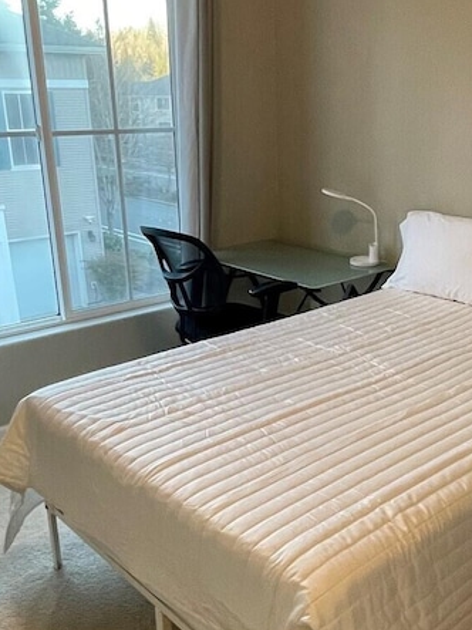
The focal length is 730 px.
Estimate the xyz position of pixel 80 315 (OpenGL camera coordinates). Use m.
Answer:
(-0.73, -0.01, -3.57)

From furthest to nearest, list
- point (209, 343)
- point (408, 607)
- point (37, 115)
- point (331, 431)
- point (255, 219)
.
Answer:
point (255, 219) > point (37, 115) > point (209, 343) > point (331, 431) > point (408, 607)

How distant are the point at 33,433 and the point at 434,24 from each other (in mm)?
2306

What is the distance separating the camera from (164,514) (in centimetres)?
160

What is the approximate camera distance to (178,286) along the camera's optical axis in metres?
3.21

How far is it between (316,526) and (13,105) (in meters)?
2.49

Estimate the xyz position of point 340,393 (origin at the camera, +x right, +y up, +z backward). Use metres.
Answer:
(0.30, -0.22, -2.05)

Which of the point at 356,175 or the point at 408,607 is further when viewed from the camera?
the point at 356,175

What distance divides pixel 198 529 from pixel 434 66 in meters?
2.38

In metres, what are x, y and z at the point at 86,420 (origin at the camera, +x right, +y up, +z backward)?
(-0.39, -0.28, -1.96)

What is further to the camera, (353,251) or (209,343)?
(353,251)

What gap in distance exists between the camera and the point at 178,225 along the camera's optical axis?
3.80 m

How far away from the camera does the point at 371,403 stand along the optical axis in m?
1.97

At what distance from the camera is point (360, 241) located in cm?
361

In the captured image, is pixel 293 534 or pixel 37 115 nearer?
pixel 293 534

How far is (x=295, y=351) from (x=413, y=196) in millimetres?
1275

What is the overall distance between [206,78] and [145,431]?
7.03ft

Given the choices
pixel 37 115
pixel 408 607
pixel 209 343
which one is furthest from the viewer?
pixel 37 115

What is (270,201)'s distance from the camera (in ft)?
13.2

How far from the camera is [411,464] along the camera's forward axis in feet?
5.32

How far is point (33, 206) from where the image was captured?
338 centimetres

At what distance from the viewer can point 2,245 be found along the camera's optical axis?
10.9 ft

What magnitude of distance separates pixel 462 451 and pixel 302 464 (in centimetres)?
38
